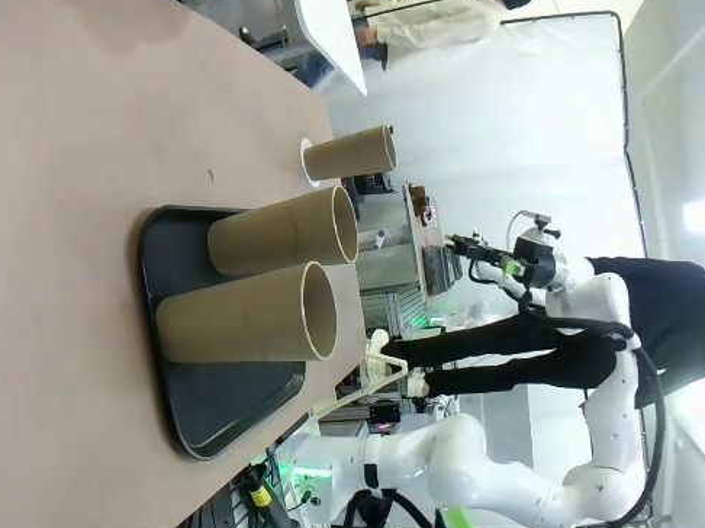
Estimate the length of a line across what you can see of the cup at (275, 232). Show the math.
Physical size ≈ 16.6 cm
Edges: (208, 239), (355, 224)
Size in pixels = √((355 - 208)² + (239 - 224)²) = 148 px
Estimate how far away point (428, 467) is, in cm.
91.7
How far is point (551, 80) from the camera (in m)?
2.45
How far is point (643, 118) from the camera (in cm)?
283.5
